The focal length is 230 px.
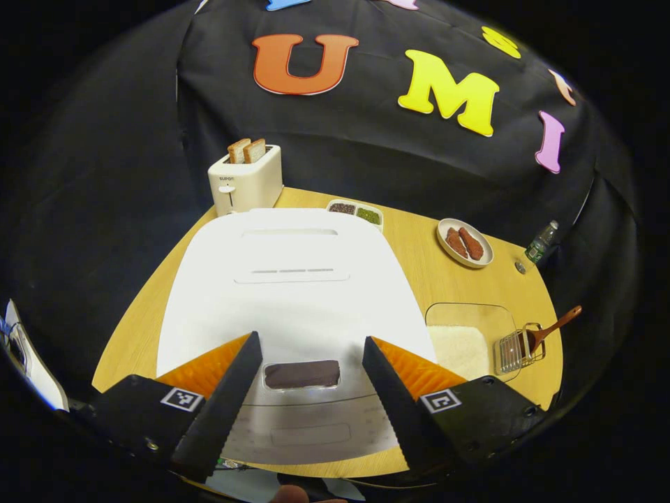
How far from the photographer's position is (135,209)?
1.490 ft

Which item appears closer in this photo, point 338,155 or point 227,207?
point 227,207

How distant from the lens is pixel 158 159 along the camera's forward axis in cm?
45.1

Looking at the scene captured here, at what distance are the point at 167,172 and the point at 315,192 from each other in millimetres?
484

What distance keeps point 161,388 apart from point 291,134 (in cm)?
67.3

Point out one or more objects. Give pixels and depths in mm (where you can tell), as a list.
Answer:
- toaster (246, 178): 367 mm
- white rice cooker lid (293, 279)
- wooden table (433, 279): 431 mm

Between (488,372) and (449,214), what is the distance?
59.0cm

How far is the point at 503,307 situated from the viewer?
38.9cm

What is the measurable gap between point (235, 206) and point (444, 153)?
598 millimetres

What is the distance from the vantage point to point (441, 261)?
1.578 feet

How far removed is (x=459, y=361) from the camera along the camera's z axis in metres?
0.28

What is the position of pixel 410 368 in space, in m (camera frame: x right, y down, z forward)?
(0.043, 0.073, 0.103)

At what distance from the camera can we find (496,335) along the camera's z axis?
1.069 feet

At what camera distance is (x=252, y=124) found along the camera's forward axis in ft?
1.72

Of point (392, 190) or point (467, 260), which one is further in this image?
point (392, 190)

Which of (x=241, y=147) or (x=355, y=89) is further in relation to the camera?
(x=355, y=89)

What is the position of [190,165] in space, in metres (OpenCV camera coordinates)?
(-0.474, -0.331, 0.573)

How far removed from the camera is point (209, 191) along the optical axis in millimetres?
689
